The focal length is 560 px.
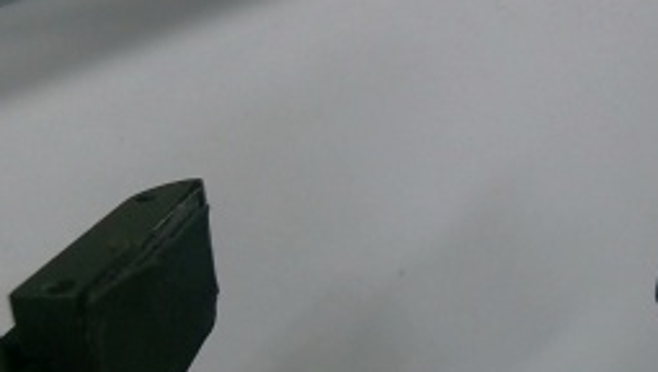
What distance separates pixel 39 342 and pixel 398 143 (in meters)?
0.131

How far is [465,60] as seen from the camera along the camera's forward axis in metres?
0.199

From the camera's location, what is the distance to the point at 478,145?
0.592 ft

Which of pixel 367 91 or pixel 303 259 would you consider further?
pixel 367 91

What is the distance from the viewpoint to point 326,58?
0.199m

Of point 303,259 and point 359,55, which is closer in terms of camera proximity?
point 303,259

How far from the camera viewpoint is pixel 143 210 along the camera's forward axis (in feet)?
0.281

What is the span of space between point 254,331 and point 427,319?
0.154 ft

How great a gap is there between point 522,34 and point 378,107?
66mm

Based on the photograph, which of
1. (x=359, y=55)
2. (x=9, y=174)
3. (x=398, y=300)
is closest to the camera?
(x=398, y=300)

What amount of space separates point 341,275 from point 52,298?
0.329 ft

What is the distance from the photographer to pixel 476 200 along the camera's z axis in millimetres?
170

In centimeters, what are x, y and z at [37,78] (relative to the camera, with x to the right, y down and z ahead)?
(-9.2, -3.4, 19.4)

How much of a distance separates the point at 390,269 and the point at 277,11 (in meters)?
0.106

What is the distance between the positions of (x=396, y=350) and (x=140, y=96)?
11.4cm

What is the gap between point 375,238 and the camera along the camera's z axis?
0.164m

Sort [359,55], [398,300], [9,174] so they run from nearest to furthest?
[398,300] < [9,174] < [359,55]

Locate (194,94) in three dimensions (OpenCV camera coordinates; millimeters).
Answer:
(-42, -29, 191)

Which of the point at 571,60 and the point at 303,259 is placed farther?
the point at 571,60

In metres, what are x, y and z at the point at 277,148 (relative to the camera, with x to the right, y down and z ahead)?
(-0.015, -0.011, 0.180)

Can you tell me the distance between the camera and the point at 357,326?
15.1 centimetres

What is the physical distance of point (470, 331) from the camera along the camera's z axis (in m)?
0.150

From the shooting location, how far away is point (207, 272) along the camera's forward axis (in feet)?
0.305
